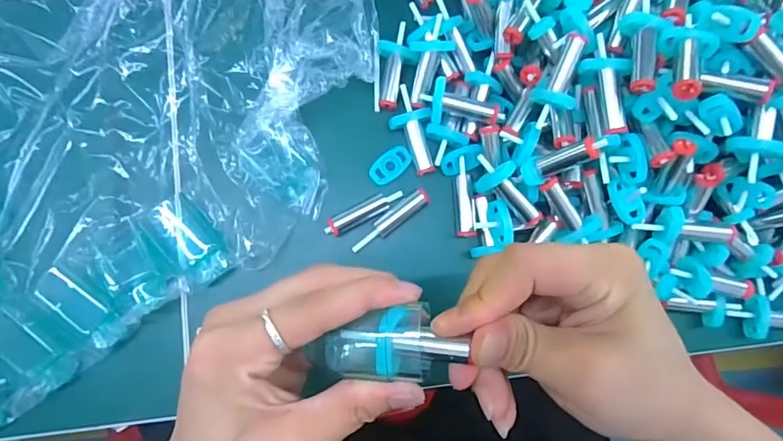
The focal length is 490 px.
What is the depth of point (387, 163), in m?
0.349
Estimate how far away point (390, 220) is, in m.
0.340
